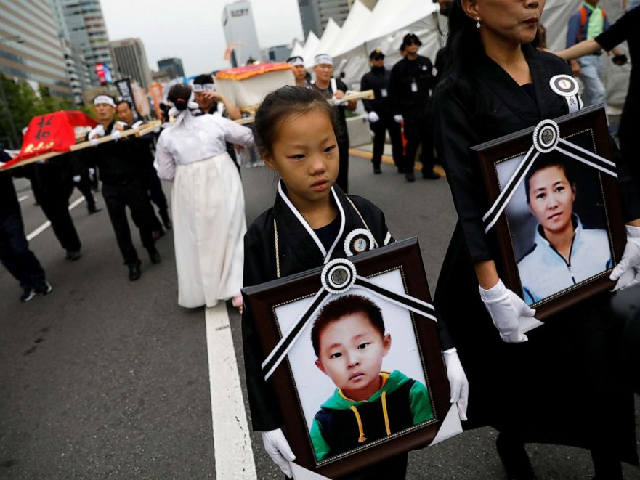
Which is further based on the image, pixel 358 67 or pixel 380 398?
pixel 358 67

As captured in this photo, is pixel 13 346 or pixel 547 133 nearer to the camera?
pixel 547 133

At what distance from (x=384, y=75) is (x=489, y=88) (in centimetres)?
734

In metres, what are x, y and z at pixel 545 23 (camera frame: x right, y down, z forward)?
(4.46, -4.27, 10.07)

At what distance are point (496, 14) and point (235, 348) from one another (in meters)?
2.86

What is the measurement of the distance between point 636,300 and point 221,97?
486 centimetres

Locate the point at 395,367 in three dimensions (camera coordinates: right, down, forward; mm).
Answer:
(201, 340, 1367)

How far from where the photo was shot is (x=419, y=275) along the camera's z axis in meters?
1.35

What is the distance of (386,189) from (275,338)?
21.7 ft

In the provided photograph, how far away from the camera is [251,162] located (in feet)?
11.6

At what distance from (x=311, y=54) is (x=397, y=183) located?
23916 millimetres

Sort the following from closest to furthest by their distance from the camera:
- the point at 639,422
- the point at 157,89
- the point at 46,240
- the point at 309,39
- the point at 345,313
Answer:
the point at 345,313, the point at 639,422, the point at 46,240, the point at 157,89, the point at 309,39

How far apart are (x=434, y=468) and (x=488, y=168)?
1479 millimetres

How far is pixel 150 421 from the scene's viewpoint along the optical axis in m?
2.99

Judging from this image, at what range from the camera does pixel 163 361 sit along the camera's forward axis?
372cm

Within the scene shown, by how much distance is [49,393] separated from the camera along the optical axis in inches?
143

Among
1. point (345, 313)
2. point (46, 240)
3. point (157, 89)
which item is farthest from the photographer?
point (157, 89)

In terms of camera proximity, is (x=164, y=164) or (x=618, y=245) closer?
(x=618, y=245)

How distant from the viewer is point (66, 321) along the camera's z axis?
5.06 m

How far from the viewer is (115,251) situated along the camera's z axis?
748 cm

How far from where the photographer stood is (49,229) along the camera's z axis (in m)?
10.3

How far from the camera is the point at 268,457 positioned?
2508 millimetres

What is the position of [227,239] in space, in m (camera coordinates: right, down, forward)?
(-0.81, -0.01, 4.55)
